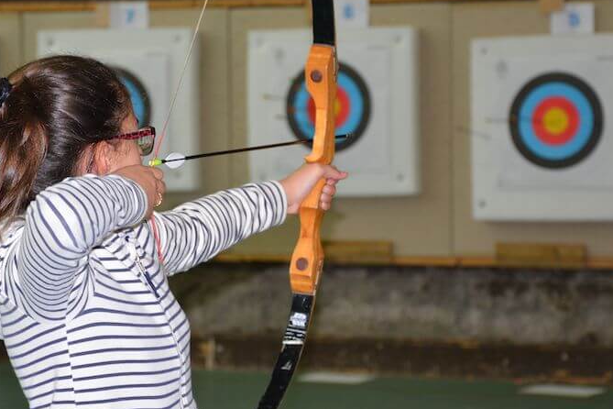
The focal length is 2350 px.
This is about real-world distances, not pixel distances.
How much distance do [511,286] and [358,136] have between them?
2.14 feet

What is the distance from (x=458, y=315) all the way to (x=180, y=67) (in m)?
1.17

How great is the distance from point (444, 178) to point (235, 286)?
0.83m

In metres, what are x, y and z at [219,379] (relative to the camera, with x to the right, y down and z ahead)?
(-0.27, 0.53, 7.15)

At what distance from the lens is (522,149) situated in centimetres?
689

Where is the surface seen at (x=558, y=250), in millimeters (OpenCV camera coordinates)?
(730, 134, 6810)

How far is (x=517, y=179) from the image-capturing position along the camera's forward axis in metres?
6.90

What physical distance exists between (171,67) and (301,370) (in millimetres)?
1030

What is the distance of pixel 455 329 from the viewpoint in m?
7.19

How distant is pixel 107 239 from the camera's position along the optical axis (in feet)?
7.32

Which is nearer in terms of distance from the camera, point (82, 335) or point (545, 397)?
point (82, 335)

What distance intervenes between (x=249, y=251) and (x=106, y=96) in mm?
4848

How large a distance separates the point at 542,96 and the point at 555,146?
0.49 ft

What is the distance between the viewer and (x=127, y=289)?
221cm

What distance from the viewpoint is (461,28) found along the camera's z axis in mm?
6997

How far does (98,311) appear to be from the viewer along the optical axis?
2.17 m

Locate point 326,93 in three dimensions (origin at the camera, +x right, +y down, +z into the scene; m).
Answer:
(0.03, -0.14, 2.99)

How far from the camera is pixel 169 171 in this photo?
285 inches

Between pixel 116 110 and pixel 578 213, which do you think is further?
pixel 578 213

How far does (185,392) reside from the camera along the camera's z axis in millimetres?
2297

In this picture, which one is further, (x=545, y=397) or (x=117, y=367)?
(x=545, y=397)
